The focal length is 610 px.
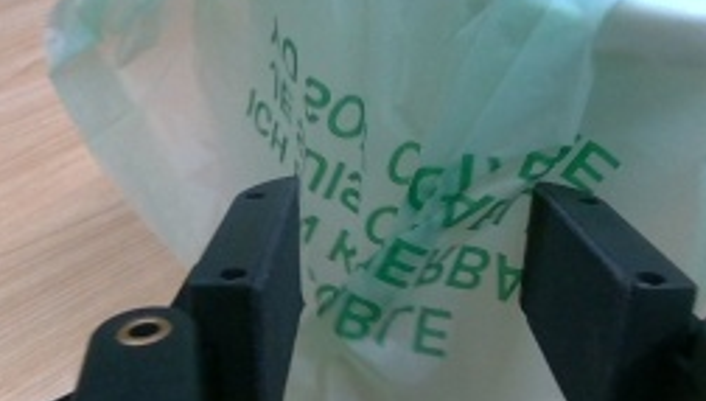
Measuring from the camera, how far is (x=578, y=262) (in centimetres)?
8.3

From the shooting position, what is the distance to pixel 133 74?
0.558ft

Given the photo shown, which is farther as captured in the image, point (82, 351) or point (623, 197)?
point (82, 351)

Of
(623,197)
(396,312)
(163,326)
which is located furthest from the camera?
(396,312)

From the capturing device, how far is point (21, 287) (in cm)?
23.2

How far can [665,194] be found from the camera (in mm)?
98

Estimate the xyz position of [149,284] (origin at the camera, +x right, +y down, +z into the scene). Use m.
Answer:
(-0.079, 0.033, 0.236)

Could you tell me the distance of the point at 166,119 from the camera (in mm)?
170

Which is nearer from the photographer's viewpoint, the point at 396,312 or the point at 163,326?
the point at 163,326

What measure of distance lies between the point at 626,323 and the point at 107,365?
5.9 cm

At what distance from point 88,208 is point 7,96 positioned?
102 millimetres

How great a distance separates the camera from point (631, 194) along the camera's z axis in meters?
0.099

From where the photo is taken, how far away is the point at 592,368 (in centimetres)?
8.0

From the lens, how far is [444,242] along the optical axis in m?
0.109

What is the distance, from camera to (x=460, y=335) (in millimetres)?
117

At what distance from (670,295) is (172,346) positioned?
0.188 ft

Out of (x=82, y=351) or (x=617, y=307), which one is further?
(x=82, y=351)

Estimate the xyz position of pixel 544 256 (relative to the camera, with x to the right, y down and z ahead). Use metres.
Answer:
(0.030, 0.009, 0.094)

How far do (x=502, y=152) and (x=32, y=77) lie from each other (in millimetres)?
308

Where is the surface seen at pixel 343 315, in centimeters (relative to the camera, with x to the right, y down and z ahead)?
(-0.2, 2.5, 13.0)

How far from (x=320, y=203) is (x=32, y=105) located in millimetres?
245

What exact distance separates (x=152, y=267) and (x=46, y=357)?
50 mm

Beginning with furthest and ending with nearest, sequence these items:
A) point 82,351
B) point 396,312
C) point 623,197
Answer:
point 82,351 → point 396,312 → point 623,197
